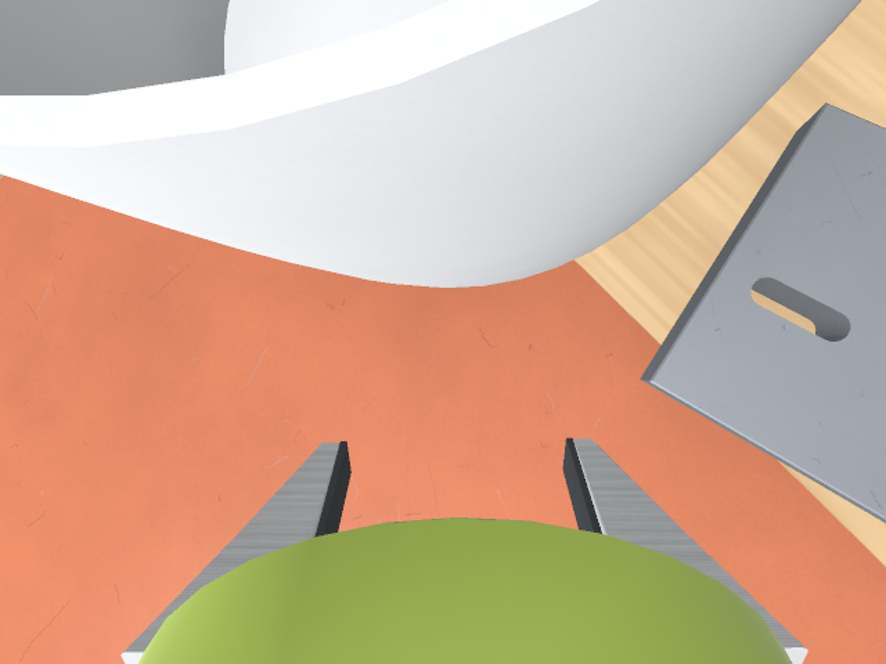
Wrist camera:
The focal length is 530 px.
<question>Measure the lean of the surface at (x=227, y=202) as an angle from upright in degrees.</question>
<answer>0 degrees.</answer>
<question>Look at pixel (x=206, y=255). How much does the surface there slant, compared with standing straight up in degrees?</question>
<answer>90 degrees.</answer>
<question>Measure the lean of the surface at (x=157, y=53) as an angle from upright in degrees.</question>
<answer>5 degrees.</answer>
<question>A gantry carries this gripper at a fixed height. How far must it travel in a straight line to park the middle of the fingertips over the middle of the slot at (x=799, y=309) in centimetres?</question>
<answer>8.6 cm.</answer>
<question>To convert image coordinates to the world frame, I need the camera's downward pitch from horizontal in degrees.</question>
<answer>77 degrees.</answer>
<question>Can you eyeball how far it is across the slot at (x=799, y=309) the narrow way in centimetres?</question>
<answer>0.7 cm.</answer>
